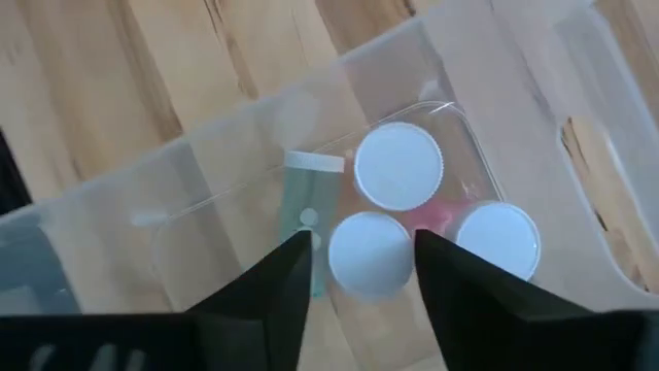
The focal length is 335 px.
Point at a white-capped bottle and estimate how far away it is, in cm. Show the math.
Location: (367, 255)
Edges: (371, 212), (371, 297)
Apparent size = 297 - 212 = 85 px
True size ~ 2.5 cm
Distance = focal length * true size / apparent size = 335 * 2.5 / 85 = 9.9 cm
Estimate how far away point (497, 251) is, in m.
0.092
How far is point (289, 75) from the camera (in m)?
0.165
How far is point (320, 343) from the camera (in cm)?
16.8
